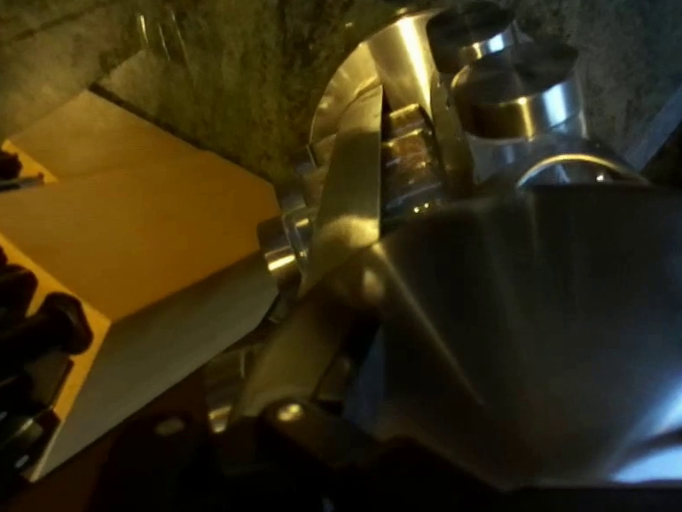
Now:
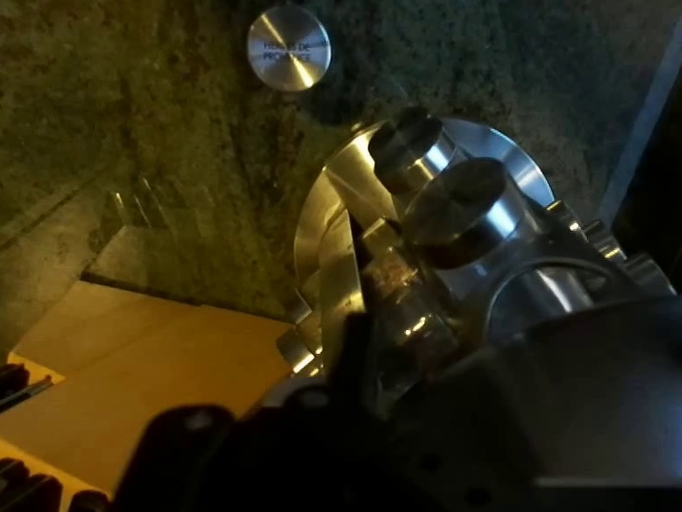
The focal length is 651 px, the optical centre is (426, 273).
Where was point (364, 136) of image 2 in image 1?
[413, 19]
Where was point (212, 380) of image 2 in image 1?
[203, 224]
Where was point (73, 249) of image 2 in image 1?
[87, 56]
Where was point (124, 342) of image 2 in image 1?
[123, 164]
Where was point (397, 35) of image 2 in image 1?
out of view
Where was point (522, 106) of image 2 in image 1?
[581, 36]
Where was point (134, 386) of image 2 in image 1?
[125, 208]
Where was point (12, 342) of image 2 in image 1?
[8, 134]
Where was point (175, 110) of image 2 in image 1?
out of view
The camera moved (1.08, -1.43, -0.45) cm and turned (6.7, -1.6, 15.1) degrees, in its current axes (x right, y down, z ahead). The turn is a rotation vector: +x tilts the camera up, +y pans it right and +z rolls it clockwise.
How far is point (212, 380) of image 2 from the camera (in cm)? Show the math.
Match in image 1: (203, 224)
Lens distortion: small
Without the rotation = (203, 224) rotated by (-6.7, 1.6, -15.1) degrees = (227, 357)
Disparity in y = 357 - 380 = -23 px
Pixels from centre = 357 - 273 = 84 px
Depth = (focal length * move down - pixels from centre * move ahead) / disparity = (651 * (-1.43) - 84 * (-0.45)) / (-23) = (-930.93 - (-37.8)) / (-23) = -893.13 / (-23) = 38.8 cm
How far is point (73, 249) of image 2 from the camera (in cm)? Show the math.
Match in image 1: (87, 56)
Lens distortion: small
Without the rotation = (87, 56) rotated by (-6.7, 1.6, -15.1) degrees = (84, 228)
Disparity in y = 228 - 249 = -21 px
Pixels from centre = 228 - 273 = -45 px
Depth = (focal length * move down - pixels from centre * move ahead) / disparity = (651 * (-1.43) - (-45) * (-0.45)) / (-21) = (-930.93 - 20.25) / (-21) = -951.18 / (-21) = 45.3 cm
